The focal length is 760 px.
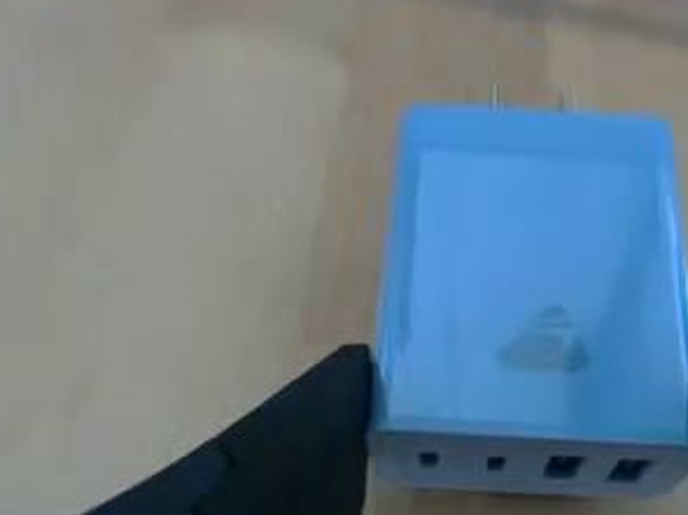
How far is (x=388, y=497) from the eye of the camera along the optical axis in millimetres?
125

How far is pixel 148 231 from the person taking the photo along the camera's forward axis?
160mm

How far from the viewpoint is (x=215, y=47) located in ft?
0.62

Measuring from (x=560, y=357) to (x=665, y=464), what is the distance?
20 millimetres

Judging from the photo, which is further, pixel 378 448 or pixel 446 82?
pixel 446 82

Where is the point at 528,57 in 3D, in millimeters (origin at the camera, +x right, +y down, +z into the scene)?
(45, -49, 180)

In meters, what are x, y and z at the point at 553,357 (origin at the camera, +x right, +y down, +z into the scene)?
(0.029, 0.014, 0.100)

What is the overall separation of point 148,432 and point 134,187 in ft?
0.18

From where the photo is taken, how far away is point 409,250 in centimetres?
11.0

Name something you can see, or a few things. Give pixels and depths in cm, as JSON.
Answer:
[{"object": "lavender block", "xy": [537, 299], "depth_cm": 10.4}]

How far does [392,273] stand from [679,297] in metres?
0.04

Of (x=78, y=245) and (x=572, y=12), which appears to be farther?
(x=572, y=12)

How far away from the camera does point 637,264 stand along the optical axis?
105mm

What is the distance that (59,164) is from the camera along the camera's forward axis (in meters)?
0.17

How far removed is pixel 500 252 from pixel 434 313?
14 millimetres

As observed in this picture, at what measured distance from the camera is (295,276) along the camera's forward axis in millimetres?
151

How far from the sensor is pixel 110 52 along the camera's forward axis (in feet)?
0.63

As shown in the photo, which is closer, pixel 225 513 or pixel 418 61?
pixel 225 513
